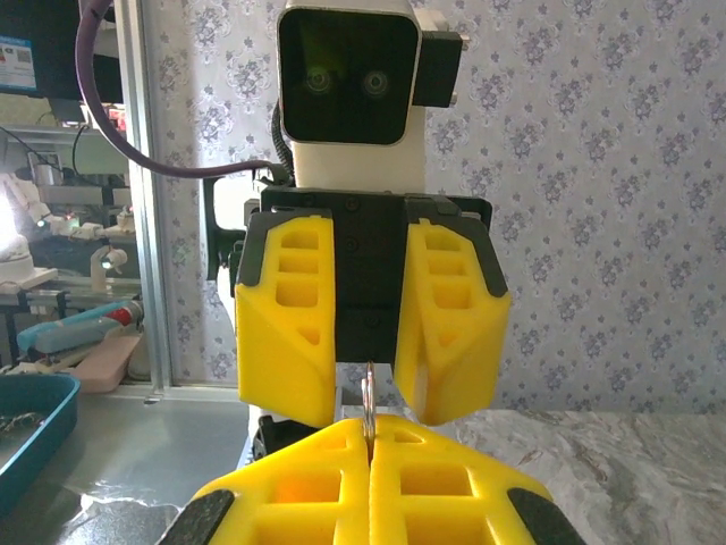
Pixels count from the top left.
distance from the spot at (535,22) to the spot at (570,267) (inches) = 14
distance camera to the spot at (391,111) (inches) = 6
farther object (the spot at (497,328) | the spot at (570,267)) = spot at (570,267)
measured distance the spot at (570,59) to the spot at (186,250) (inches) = 25
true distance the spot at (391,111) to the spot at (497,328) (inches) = 3
